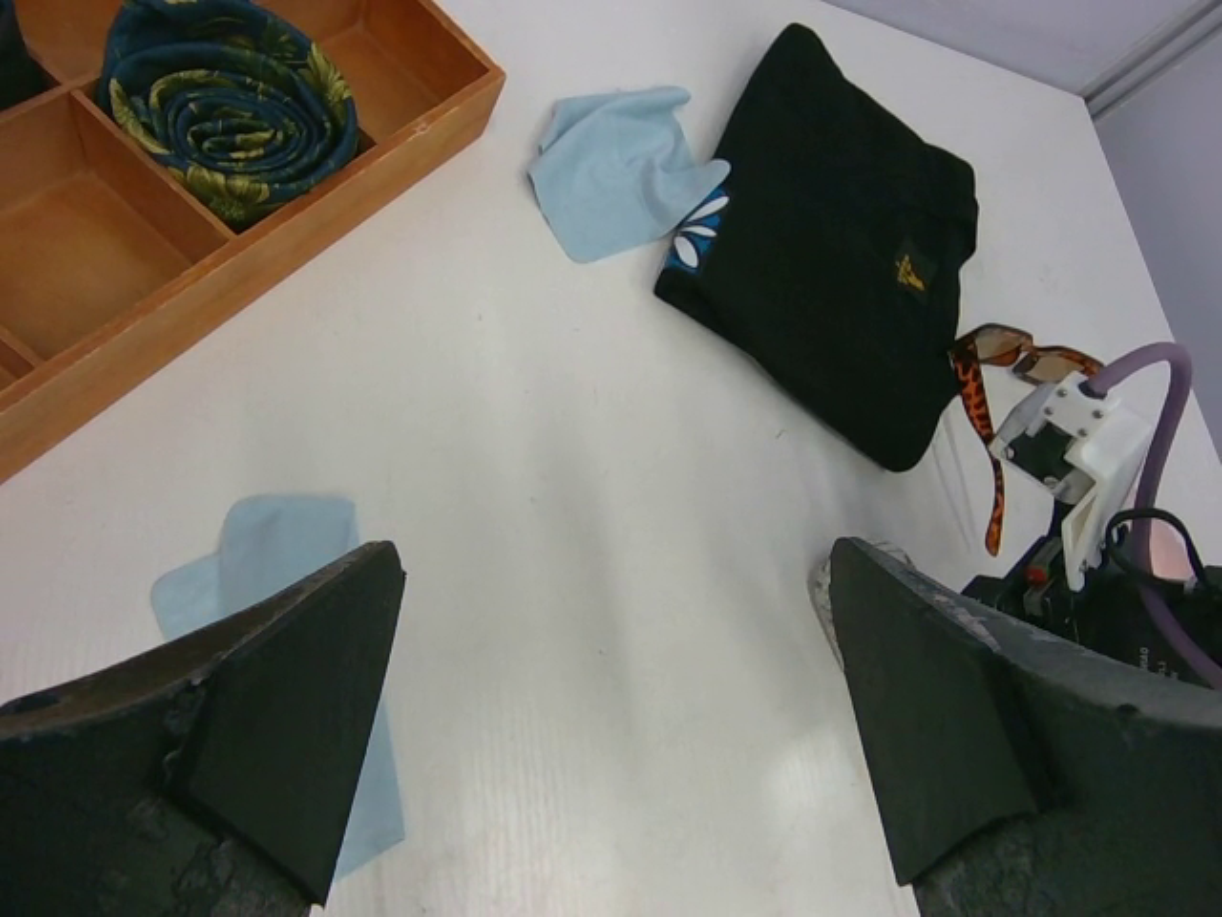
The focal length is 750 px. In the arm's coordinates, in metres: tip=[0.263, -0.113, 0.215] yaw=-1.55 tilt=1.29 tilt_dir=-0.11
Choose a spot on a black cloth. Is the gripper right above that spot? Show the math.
Black cloth: pixel (829, 258)
Spot straight below the gripper: (415, 664)
Error right in the image ≈ 0.236 m
Error up in the image ≈ 0.264 m
Image right, in the arm's axes = (cos(yaw), sin(yaw)) = (cos(-1.55), sin(-1.55)) = (0.021, -1.000)
Image up, in the arm's axes = (-sin(yaw), cos(yaw)) = (1.000, 0.021)
Move = error right × image right + error up × image up = 0.236 × (0.021, -1.000) + 0.264 × (1.000, 0.021) = (0.269, -0.230) m
New position = tip + move = (0.263, -0.113) + (0.269, -0.230) = (0.532, -0.343) m
Distance to move = √(0.269² + (-0.230)²) = 0.354 m
Lined up (within 0.02 m)? 0.354 ≥ 0.02, so no
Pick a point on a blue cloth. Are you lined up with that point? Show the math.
Blue cloth: pixel (617, 180)
Spot straight below the gripper: (415, 664)
Error right in the image ≈ 0.090 m
Error up in the image ≈ 0.287 m
Image right, in the arm's axes = (cos(yaw), sin(yaw)) = (cos(-1.55), sin(-1.55)) = (0.021, -1.000)
Image up, in the arm's axes = (-sin(yaw), cos(yaw)) = (1.000, 0.021)
Move = error right × image right + error up × image up = 0.090 × (0.021, -1.000) + 0.287 × (1.000, 0.021) = (0.289, -0.084) m
New position = tip + move = (0.263, -0.113) + (0.289, -0.084) = (0.552, -0.197) m
Distance to move = √(0.289² + (-0.084)²) = 0.301 m
Lined up (within 0.02 m)? 0.301 ≥ 0.02, so no
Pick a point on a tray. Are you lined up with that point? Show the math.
Tray: pixel (121, 268)
Spot straight below the gripper: (415, 664)
Error right in the image ≈ -0.142 m
Error up in the image ≈ 0.155 m
Image right, in the arm's axes = (cos(yaw), sin(yaw)) = (cos(-1.55), sin(-1.55)) = (0.021, -1.000)
Image up, in the arm's axes = (-sin(yaw), cos(yaw)) = (1.000, 0.021)
Move = error right × image right + error up × image up = -0.142 × (0.021, -1.000) + 0.155 × (1.000, 0.021) = (0.152, 0.145) m
New position = tip + move = (0.263, -0.113) + (0.152, 0.145) = (0.415, 0.032) m
Distance to move = √(0.152² + 0.145²) = 0.210 m
Lined up (within 0.02 m)? 0.210 ≥ 0.02, so no
